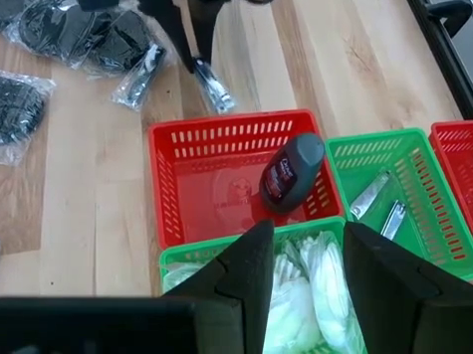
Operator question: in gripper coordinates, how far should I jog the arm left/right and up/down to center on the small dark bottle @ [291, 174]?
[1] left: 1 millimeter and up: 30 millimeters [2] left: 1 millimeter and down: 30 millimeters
2
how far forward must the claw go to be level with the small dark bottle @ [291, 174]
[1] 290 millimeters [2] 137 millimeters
2
